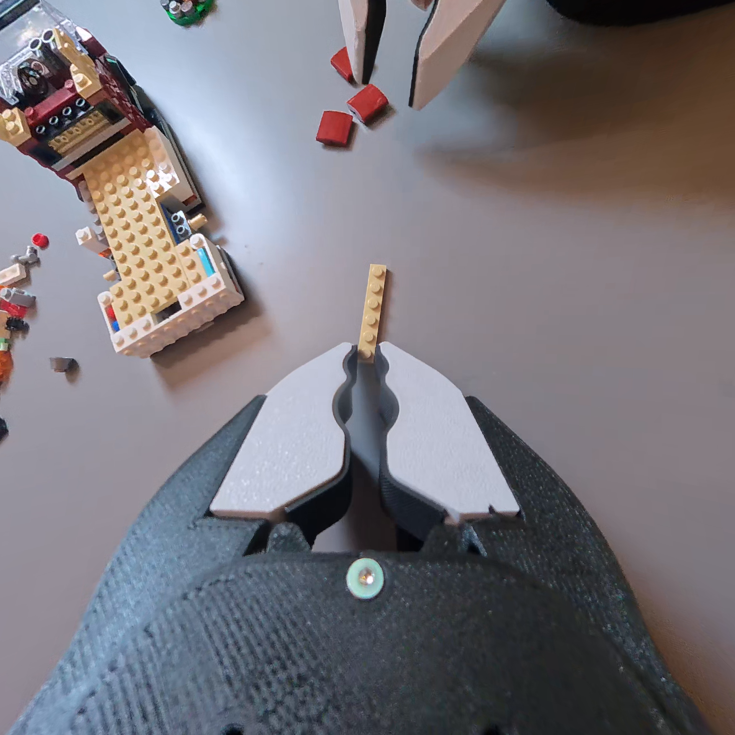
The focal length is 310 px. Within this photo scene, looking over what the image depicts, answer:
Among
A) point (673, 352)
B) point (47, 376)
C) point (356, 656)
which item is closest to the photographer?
point (356, 656)

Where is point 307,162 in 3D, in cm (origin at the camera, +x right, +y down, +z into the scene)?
(-3.3, -11.2, 16.9)

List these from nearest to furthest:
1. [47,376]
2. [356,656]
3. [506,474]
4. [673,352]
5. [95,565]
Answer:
1. [356,656]
2. [506,474]
3. [673,352]
4. [95,565]
5. [47,376]

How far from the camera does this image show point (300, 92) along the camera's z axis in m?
0.18

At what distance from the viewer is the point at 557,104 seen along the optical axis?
0.15 metres

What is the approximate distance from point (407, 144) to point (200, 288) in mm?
127

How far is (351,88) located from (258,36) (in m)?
0.07

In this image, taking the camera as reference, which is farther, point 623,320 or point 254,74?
point 254,74

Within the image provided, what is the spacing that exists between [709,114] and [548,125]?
65 mm

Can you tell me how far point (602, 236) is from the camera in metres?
0.14

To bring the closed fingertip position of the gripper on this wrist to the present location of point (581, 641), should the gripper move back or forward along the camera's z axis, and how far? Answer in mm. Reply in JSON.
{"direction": "back", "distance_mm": 101}

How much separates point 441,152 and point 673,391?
150mm

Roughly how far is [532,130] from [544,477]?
0.543 ft

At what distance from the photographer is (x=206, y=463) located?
73 millimetres

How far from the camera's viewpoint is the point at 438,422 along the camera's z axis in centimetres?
8.6

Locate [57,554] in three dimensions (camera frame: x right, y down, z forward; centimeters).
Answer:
(-16.1, 9.8, 16.1)

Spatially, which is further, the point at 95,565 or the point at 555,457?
the point at 95,565

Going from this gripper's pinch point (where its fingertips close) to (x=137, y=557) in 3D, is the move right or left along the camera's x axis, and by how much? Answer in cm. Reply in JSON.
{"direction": "left", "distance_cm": 4.1}

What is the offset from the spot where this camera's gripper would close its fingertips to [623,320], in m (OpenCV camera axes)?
(0.110, -0.011, -0.013)

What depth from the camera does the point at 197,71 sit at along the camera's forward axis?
191 millimetres

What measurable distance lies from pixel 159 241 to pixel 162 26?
170mm

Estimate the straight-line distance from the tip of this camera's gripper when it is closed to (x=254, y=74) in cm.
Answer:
18.2

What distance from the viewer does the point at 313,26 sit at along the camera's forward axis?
18.0 centimetres

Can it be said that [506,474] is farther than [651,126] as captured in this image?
No

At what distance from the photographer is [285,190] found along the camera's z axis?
169 mm

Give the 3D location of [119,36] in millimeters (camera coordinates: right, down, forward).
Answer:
(-166, -221, 206)

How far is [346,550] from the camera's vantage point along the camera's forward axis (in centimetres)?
13.8
